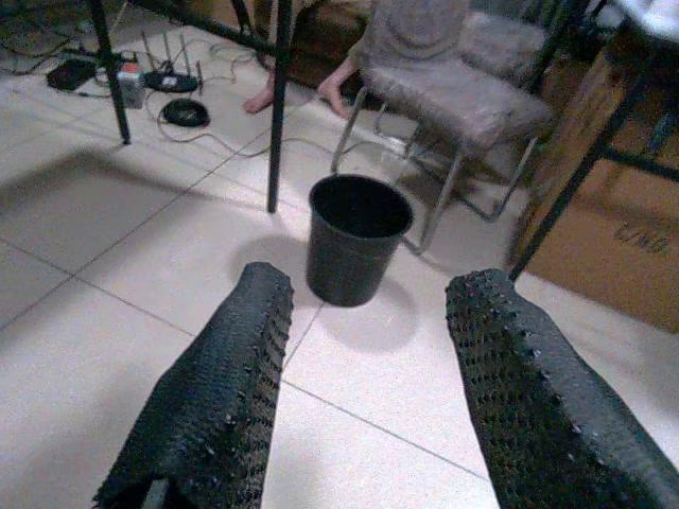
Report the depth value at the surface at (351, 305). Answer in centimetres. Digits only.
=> 105.3
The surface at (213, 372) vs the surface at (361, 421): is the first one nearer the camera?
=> yes
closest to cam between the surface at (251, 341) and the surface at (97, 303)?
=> surface at (251, 341)
